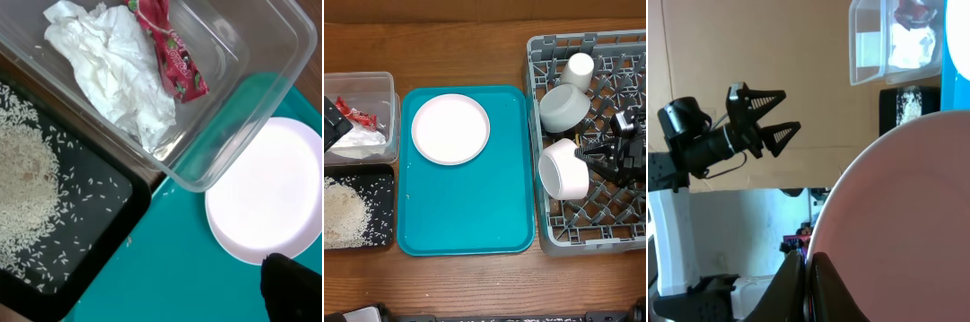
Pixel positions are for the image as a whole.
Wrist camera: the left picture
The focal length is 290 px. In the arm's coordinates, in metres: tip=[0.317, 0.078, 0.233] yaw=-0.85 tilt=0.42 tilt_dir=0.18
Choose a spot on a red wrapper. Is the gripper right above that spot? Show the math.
Red wrapper: at (170, 55)
Spot straight below the gripper: (76, 171)
Error right in the image: about 0.087 m
Error up in the image: about 0.119 m
Image right, in the arm's axes = (cos(yaw), sin(yaw)) = (cos(-0.85), sin(-0.85)) = (0.660, -0.751)
Image up, in the arm's axes = (-sin(yaw), cos(yaw)) = (0.751, 0.660)
Move = error right * image right + error up * image up = 0.087 * (0.660, -0.751) + 0.119 * (0.751, 0.660) = (0.147, 0.013) m
Goal = tip + move = (0.317, 0.078) + (0.147, 0.013) = (0.464, 0.091) m
Length of the move = sqrt(0.147^2 + 0.013^2) = 0.148 m
Lined up (within 0.02 m)? 0.148 >= 0.02, so no
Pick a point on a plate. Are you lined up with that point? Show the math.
Plate: at (274, 192)
Spot straight below the gripper: (76, 171)
Error right in the image: about 0.256 m
Error up in the image: about -0.032 m
Image right, in the arm's axes = (cos(yaw), sin(yaw)) = (cos(-0.85), sin(-0.85)) = (0.660, -0.751)
Image up, in the arm's axes = (-sin(yaw), cos(yaw)) = (0.751, 0.660)
Move = error right * image right + error up * image up = 0.256 * (0.660, -0.751) + (-0.032) * (0.751, 0.660) = (0.145, -0.213) m
Goal = tip + move = (0.317, 0.078) + (0.145, -0.213) = (0.462, -0.135) m
Length of the move = sqrt(0.145^2 + (-0.213)^2) = 0.258 m
Lined up (within 0.02 m)? 0.258 >= 0.02, so no
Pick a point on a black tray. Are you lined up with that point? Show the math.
Black tray: at (106, 229)
Spot straight below the gripper: (76, 171)
Error right in the image: about 0.034 m
Error up in the image: about -0.071 m
Image right, in the arm's axes = (cos(yaw), sin(yaw)) = (cos(-0.85), sin(-0.85)) = (0.660, -0.751)
Image up, in the arm's axes = (-sin(yaw), cos(yaw)) = (0.751, 0.660)
Move = error right * image right + error up * image up = 0.034 * (0.660, -0.751) + (-0.071) * (0.751, 0.660) = (-0.031, -0.072) m
Goal = tip + move = (0.317, 0.078) + (-0.031, -0.072) = (0.286, 0.006) m
Length of the move = sqrt((-0.031)^2 + (-0.072)^2) = 0.078 m
Lined up (within 0.02 m)? 0.078 >= 0.02, so no
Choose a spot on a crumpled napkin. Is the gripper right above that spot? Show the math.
Crumpled napkin: at (106, 67)
Spot straight below the gripper: (76, 171)
Error right in the image: about 0.027 m
Error up in the image: about 0.108 m
Image right, in the arm's axes = (cos(yaw), sin(yaw)) = (cos(-0.85), sin(-0.85)) = (0.660, -0.751)
Image up, in the arm's axes = (-sin(yaw), cos(yaw)) = (0.751, 0.660)
Move = error right * image right + error up * image up = 0.027 * (0.660, -0.751) + 0.108 * (0.751, 0.660) = (0.099, 0.051) m
Goal = tip + move = (0.317, 0.078) + (0.099, 0.051) = (0.416, 0.129) m
Length of the move = sqrt(0.099^2 + 0.051^2) = 0.111 m
Lined up (within 0.02 m)? 0.111 >= 0.02, so no
